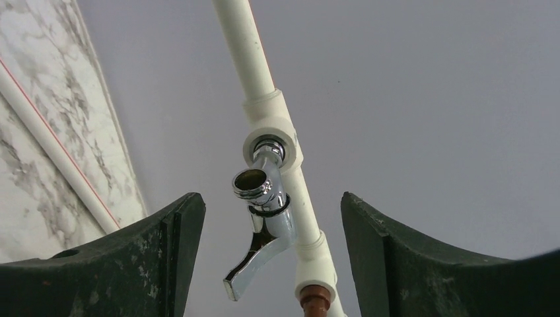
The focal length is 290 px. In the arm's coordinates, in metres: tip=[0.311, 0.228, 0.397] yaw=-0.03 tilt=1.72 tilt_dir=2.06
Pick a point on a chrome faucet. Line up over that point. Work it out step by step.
Chrome faucet: pixel (264, 218)
Where the gripper would land: (268, 197)
Error right in the image ≈ 0.017 m
Error up in the image ≈ 0.011 m (measured parallel to the ground, though from here the point appears below the landing spot)
Image right, in the arm's axes = (cos(yaw), sin(yaw)) = (cos(-0.03), sin(-0.03)) = (1.000, -0.030)
Image up, in the arm's axes = (-sin(yaw), cos(yaw)) = (0.030, 1.000)
Move = error right × image right + error up × image up = 0.017 × (1.000, -0.030) + 0.011 × (0.030, 1.000) = (0.017, 0.010) m
Target = tip + move = (0.311, 0.228) + (0.017, 0.010) = (0.328, 0.238) m
Distance to move = √(0.017² + 0.010²) = 0.01972 m
Lined up already (within 0.02 m)? 0.01972 < 0.02, so yes
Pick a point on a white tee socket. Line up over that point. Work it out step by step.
White tee socket: pixel (274, 142)
Where the gripper would land: (268, 197)
Error right in the image ≈ -0.014 m (measured parallel to the ground, though from here the point appears right of the landing spot)
Error up in the image ≈ 0.052 m
Image right, in the arm's axes = (cos(yaw), sin(yaw)) = (cos(-0.03), sin(-0.03)) = (1.000, -0.030)
Image up, in the arm's axes = (-sin(yaw), cos(yaw)) = (0.030, 1.000)
Move = error right × image right + error up × image up = -0.014 × (1.000, -0.030) + 0.052 × (0.030, 1.000) = (-0.012, 0.052) m
Target = tip + move = (0.311, 0.228) + (-0.012, 0.052) = (0.299, 0.280) m
Distance to move = √((-0.012)² + 0.052²) = 0.053 m
Lined up already (within 0.02 m)? 0.053 ≥ 0.02, so no
